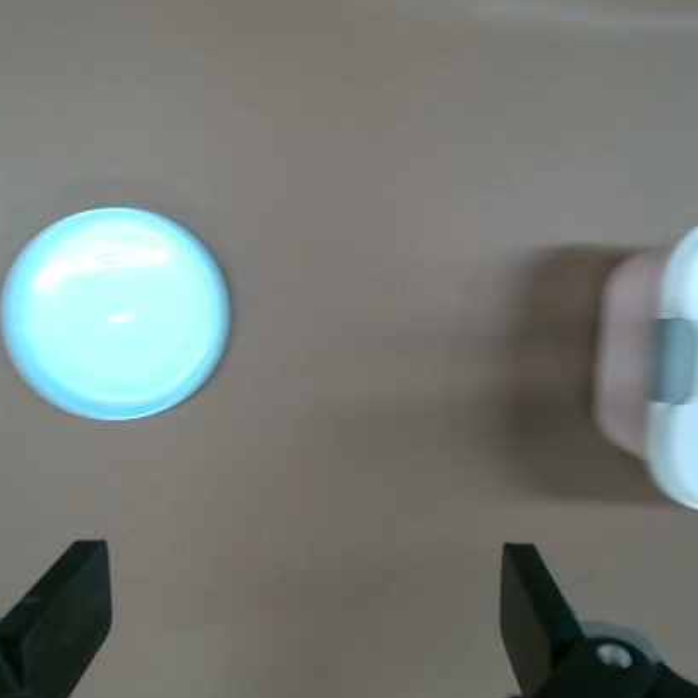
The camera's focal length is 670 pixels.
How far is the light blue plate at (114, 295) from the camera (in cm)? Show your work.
Physical span ≈ 19.5 cm
Opposite edges: (0, 313), (228, 313)
Span in pixels = 228 − 0 = 228 px
Depth = focal length × physical span / span in pixels = 670 × 19.5 / 228 = 57.3 cm
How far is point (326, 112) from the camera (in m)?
0.612
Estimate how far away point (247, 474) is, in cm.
61.9
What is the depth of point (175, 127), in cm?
59.4
